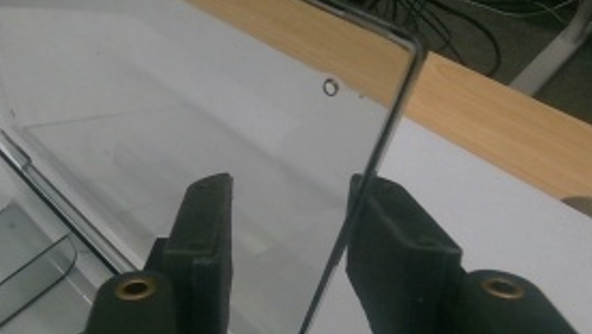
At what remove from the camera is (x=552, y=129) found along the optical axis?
1.094 feet

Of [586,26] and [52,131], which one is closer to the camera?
[52,131]

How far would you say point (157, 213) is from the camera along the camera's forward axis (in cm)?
15.0

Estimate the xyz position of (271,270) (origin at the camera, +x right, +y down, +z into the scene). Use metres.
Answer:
(-0.006, 0.023, 0.104)

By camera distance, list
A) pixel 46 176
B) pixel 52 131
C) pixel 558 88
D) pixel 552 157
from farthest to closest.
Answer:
pixel 558 88
pixel 552 157
pixel 46 176
pixel 52 131

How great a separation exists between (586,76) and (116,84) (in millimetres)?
1582

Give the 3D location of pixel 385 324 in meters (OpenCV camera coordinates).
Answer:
(0.015, 0.027, 0.081)

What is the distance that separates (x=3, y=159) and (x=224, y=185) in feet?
0.54

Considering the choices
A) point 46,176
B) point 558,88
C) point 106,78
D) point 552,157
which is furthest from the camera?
point 558,88

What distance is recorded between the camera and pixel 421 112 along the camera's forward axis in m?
0.34

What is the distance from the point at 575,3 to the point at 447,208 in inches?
64.72

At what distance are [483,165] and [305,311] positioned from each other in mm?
211

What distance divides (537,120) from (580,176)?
50 millimetres

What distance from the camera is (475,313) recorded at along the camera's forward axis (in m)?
0.07

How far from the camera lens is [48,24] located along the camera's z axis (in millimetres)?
145

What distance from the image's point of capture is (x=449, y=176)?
27.5 centimetres

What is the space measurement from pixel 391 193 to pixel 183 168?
0.05m

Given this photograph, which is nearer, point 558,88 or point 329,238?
point 329,238

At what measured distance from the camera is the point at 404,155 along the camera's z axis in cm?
28.2

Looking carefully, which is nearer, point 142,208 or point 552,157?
point 142,208

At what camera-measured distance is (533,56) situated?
1501mm

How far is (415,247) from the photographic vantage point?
0.240 feet

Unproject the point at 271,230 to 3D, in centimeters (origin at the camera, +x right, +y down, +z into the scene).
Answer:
(-0.5, 1.3, 9.8)
